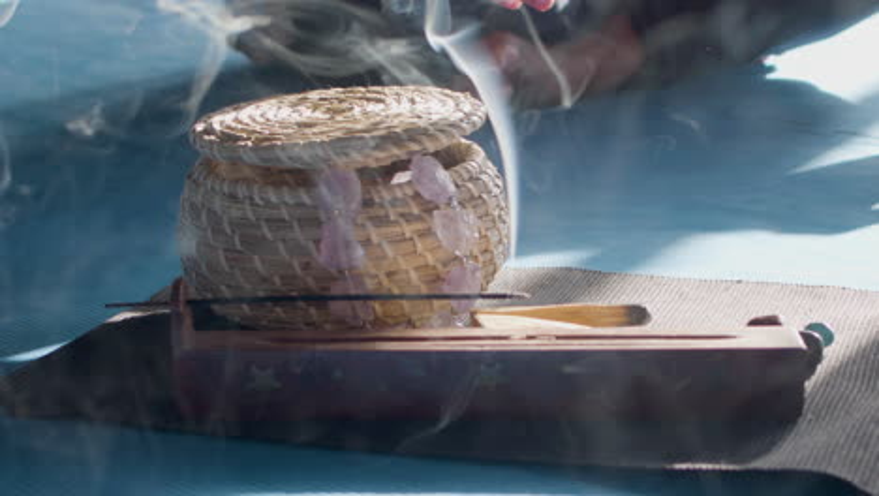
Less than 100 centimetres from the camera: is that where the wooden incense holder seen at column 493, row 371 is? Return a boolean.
true
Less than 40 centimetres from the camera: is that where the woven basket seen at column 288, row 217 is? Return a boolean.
false
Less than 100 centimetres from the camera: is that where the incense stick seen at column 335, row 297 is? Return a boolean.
true
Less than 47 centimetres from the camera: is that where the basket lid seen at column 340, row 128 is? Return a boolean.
false
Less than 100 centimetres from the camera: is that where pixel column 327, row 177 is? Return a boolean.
true
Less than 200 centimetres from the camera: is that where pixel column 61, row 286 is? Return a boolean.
true
